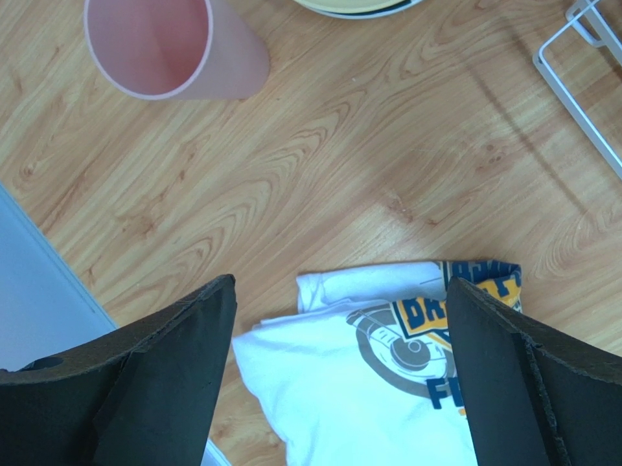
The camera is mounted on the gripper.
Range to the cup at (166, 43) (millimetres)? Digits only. 332
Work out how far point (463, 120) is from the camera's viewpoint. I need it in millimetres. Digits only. 339
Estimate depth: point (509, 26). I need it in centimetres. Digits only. 31.6
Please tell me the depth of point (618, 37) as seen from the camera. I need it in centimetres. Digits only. 29.7
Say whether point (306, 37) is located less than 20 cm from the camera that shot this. no
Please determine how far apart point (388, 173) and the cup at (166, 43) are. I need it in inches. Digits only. 8.0
